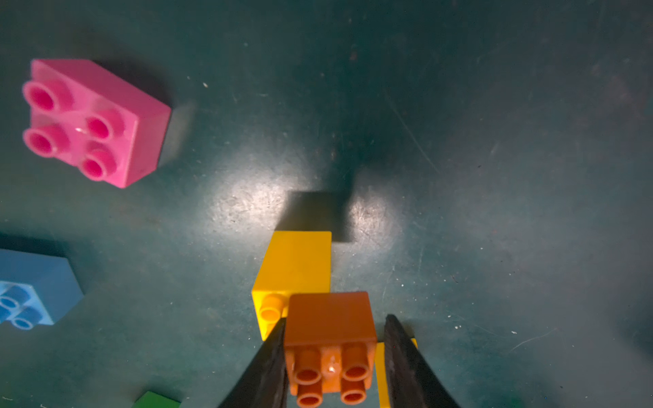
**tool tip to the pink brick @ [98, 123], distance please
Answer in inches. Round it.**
approx. 4in

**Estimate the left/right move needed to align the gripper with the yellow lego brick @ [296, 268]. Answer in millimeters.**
17mm to the left

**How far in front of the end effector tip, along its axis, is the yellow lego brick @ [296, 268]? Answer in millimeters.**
approx. 17mm

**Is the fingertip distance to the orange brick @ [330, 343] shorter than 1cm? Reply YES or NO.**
NO

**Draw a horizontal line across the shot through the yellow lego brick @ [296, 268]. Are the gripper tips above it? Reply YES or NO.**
NO

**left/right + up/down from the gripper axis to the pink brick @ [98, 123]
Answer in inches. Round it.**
3in to the left, 3in up

